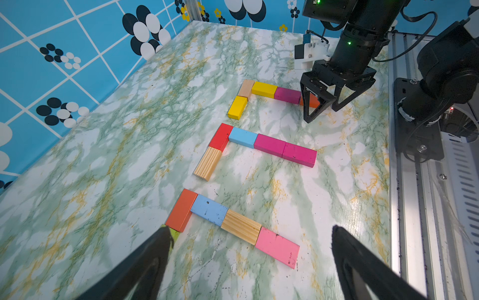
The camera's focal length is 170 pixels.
Ignoring sideways offset, the plain wood block @ (238, 225) is ahead of the fingertips along the gripper's pointing direction by 118 millimetres.
In the photo, the magenta block @ (298, 154) is found to the right of the gripper.
Taken left-right from the claw, the plain wood block @ (238, 225) is located 13 millimetres left.
To be level with the magenta block @ (298, 154), the gripper must still advance 212 millimetres.
The Euclidean distance from the gripper fingertips to the yellow block @ (238, 105) is 333 millimetres.
